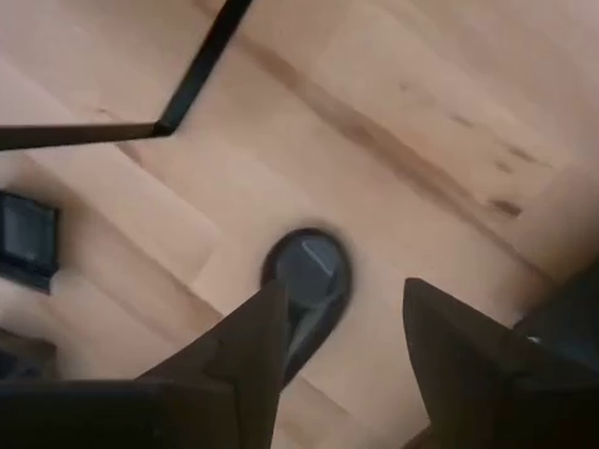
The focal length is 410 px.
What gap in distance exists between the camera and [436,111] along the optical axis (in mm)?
185

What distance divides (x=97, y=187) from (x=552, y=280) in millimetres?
252

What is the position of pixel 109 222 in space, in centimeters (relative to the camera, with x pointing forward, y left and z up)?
(24.7, 11.5, 0.1)

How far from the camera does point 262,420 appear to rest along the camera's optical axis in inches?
2.93

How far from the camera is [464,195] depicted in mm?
191

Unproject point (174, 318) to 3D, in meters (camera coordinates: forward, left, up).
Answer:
(0.255, 0.079, -0.059)

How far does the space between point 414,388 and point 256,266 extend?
115 millimetres

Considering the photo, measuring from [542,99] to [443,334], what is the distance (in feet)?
0.47

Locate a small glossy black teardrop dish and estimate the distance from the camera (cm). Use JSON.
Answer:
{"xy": [307, 277], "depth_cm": 21.9}

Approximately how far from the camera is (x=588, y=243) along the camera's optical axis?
0.18m

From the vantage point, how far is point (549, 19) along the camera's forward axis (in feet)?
0.54

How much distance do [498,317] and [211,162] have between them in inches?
6.74

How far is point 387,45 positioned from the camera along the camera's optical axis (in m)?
0.18

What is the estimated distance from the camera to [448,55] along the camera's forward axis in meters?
0.18

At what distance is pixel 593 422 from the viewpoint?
44mm

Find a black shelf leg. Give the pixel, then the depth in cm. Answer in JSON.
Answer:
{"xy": [204, 69], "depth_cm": 20.6}

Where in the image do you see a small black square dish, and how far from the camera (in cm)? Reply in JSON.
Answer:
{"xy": [15, 233], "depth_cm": 25.6}

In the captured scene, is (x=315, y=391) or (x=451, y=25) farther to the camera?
(x=315, y=391)

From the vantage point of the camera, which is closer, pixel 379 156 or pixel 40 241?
pixel 379 156

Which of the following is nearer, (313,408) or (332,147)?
(332,147)
